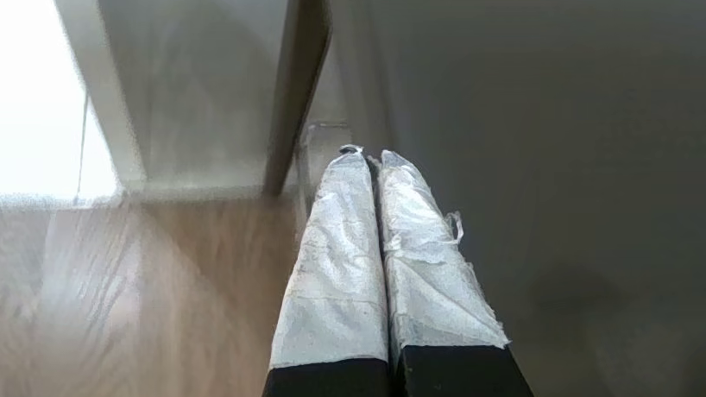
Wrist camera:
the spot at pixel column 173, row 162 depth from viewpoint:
33.1 inches
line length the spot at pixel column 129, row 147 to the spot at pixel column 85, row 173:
4.7 inches
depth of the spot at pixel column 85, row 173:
31.8 inches
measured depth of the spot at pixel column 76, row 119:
33.2 inches
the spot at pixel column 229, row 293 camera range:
30.5 inches
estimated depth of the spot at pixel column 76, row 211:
30.9 inches
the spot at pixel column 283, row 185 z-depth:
33.7 inches
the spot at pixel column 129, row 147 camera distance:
29.2 inches
